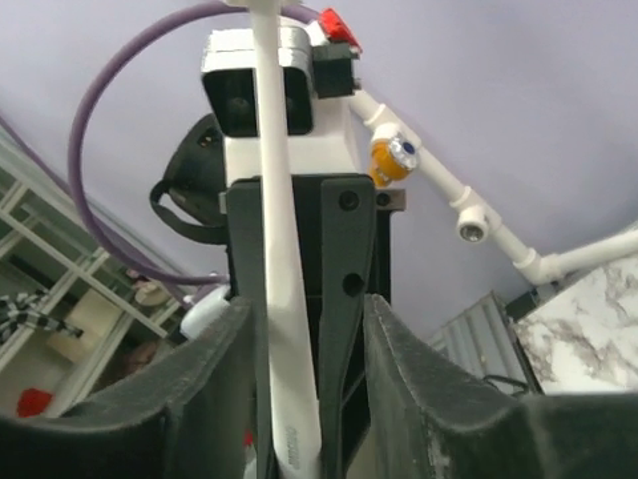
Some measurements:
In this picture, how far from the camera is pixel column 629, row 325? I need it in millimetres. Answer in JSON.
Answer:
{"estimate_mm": 541}
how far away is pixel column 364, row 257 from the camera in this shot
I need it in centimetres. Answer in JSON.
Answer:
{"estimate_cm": 19.8}
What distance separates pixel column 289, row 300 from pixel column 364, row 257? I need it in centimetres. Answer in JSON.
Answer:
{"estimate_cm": 6.2}
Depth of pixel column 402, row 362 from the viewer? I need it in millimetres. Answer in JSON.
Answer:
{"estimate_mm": 93}
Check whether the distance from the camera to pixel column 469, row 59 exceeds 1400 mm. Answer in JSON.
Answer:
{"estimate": false}
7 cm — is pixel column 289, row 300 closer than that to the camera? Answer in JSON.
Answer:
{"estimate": false}
